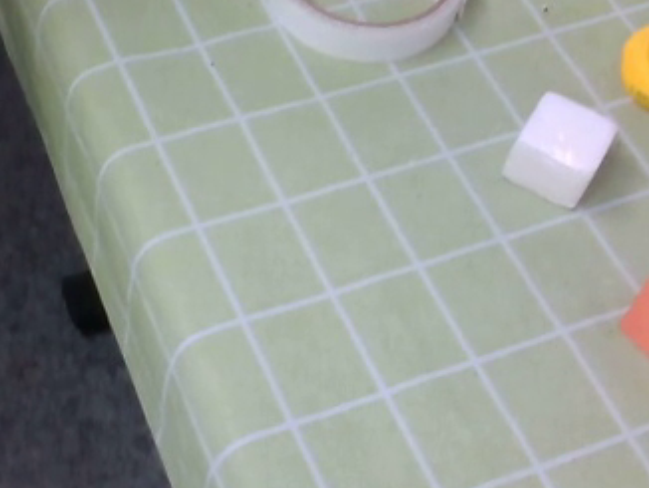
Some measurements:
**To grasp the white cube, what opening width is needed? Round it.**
0.03 metres

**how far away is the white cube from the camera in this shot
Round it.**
0.51 metres

